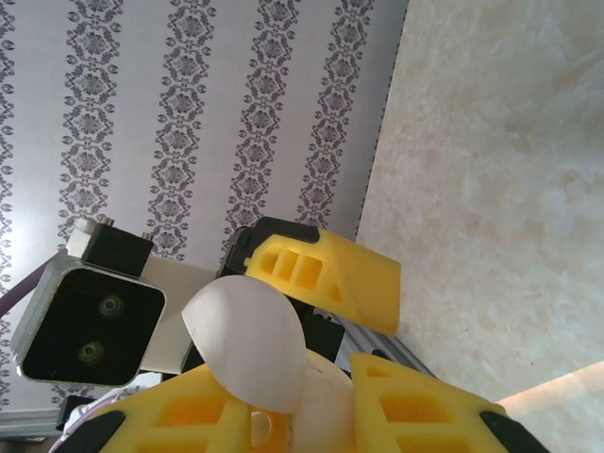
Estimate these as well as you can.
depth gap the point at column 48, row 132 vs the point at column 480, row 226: 0.15 m
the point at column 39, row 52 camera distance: 0.54 m
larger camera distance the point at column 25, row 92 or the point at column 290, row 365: the point at column 25, row 92
